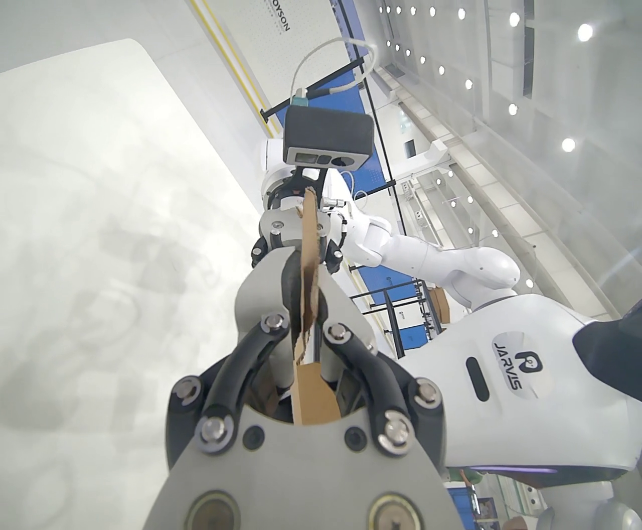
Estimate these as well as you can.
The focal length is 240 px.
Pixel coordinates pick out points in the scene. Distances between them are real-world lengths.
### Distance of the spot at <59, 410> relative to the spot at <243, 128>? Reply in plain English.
Close to 2.50 metres.

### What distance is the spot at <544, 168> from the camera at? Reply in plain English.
3.45 metres or so.

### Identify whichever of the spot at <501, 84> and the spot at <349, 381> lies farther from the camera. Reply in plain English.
The more distant is the spot at <501, 84>.

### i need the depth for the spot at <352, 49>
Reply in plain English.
2.22 metres, roughly.

